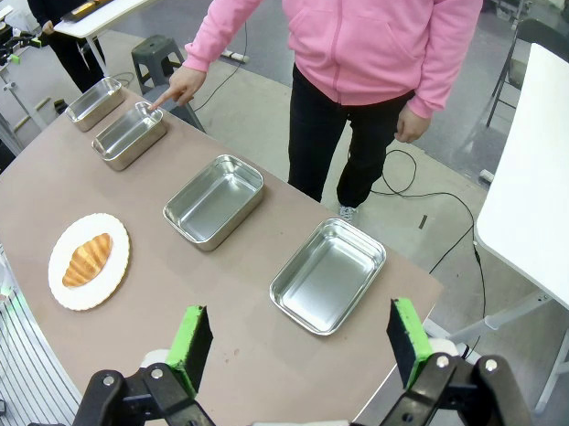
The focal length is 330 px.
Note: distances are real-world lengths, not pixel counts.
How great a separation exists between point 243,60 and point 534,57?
1.915 m

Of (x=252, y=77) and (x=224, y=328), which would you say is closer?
(x=224, y=328)

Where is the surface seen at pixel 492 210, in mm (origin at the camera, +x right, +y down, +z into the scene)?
(443, -8, 617)

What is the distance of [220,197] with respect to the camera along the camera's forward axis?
697mm

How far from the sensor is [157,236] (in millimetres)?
661

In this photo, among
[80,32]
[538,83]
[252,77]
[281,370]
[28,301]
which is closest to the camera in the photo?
[281,370]

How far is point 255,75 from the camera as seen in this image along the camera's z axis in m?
2.173

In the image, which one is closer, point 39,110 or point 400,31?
point 400,31

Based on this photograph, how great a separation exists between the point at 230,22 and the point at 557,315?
1.719 meters

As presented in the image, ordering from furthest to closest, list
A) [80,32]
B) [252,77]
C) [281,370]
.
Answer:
[252,77]
[80,32]
[281,370]

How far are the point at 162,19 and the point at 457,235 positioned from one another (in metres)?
3.373

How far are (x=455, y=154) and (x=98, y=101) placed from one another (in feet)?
5.664

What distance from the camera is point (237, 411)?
0.456 m

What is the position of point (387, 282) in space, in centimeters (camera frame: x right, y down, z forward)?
(17.8, 11.8, 54.9)

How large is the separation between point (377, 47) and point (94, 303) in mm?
750

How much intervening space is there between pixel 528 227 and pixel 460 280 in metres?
0.822

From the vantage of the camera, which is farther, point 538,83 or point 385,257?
point 538,83

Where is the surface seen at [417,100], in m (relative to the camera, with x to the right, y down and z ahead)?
(0.296, -0.252, 0.676)

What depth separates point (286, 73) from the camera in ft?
6.983

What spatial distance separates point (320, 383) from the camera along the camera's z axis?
18.47 inches

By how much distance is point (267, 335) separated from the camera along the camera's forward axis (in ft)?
1.716

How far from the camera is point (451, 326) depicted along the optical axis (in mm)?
1222

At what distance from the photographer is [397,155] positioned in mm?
1747
